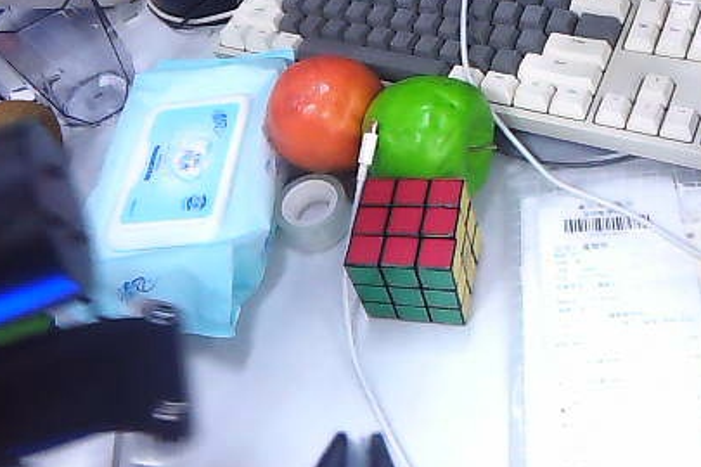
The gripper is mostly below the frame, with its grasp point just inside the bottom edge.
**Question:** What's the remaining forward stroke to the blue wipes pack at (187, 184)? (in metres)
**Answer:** 0.334 m

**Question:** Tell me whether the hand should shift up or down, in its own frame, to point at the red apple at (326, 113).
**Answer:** down

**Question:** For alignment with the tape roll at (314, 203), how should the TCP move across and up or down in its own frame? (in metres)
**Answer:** 0.072 m to the left; 0.214 m down

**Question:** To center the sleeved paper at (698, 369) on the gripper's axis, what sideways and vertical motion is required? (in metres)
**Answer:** 0.134 m to the right; 0.213 m down

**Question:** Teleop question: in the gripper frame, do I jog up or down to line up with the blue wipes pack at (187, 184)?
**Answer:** down

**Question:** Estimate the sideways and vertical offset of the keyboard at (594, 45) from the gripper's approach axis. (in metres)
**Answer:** 0.104 m to the right; 0.128 m down

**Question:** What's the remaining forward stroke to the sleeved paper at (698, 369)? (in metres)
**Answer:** 0.208 m

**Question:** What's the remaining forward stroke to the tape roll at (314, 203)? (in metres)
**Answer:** 0.340 m

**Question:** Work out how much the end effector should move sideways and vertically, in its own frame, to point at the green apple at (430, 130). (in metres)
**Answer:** 0.002 m to the right; 0.143 m down

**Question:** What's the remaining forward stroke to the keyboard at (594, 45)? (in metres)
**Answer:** 0.395 m

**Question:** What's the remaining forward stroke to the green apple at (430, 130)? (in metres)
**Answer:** 0.315 m

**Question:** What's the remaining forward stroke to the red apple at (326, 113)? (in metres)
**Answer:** 0.350 m

